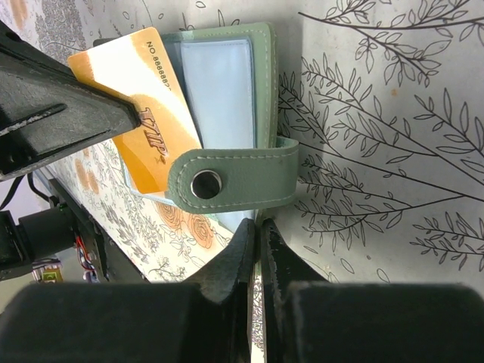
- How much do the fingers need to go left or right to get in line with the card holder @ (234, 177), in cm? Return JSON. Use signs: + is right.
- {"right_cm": -0.7}
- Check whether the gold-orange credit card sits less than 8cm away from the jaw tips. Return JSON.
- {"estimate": false}
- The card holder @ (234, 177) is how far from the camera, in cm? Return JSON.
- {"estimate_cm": 10.2}
